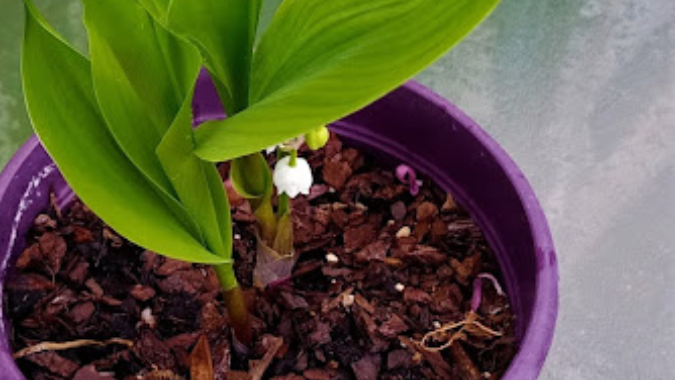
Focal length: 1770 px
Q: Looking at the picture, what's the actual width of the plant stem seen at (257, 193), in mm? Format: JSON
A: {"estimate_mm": 9}
